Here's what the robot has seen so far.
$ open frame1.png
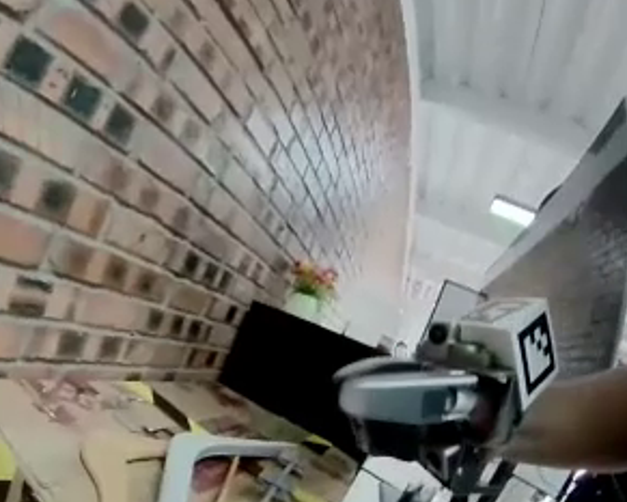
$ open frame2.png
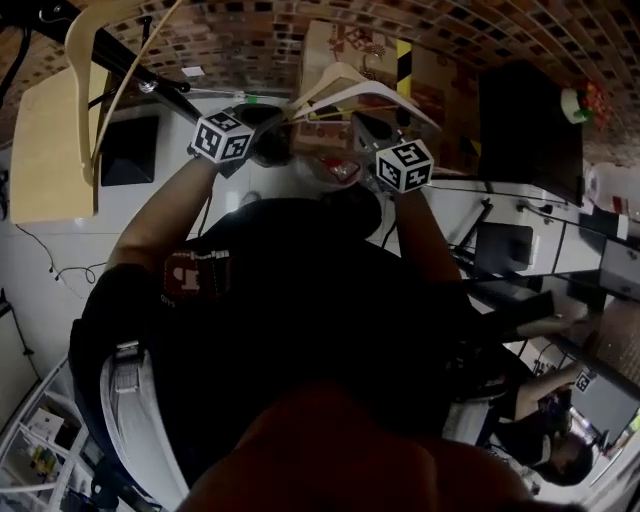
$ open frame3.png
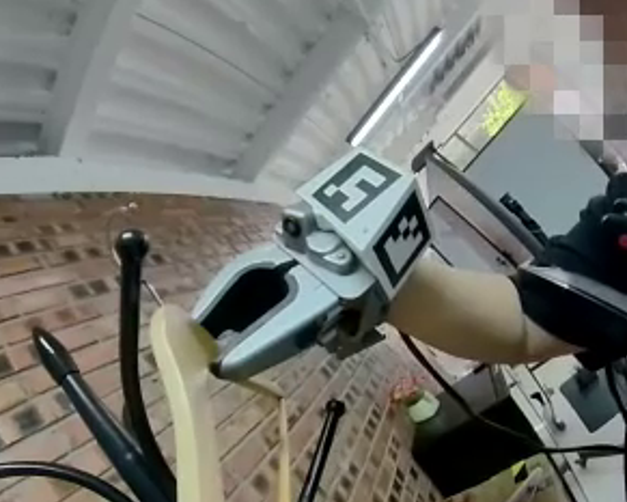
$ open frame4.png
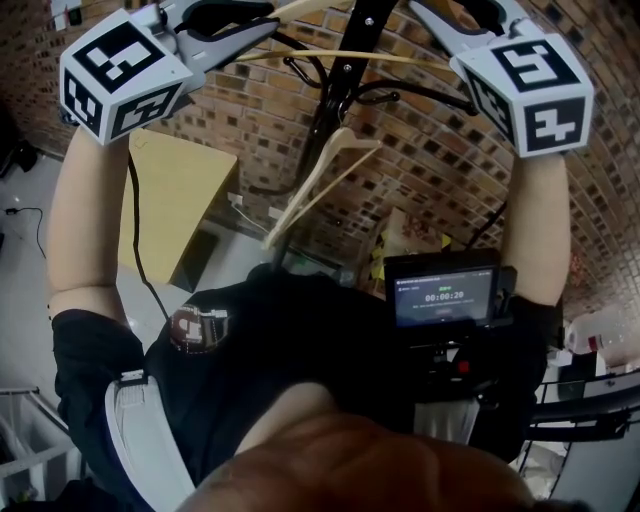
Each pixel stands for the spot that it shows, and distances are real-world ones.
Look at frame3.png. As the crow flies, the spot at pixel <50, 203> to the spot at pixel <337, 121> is 288.5 cm.
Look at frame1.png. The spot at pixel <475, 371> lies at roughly 23.3 cm from the camera.
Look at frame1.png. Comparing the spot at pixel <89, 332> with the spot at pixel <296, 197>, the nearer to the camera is the spot at pixel <89, 332>.
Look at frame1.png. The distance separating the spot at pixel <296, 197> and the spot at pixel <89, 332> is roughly 64.1 cm.
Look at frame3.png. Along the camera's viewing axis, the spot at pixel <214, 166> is 231.5 cm out.
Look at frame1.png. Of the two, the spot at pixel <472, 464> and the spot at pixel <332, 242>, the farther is the spot at pixel <332, 242>.
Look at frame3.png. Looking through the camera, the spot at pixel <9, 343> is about 39.8 cm away.
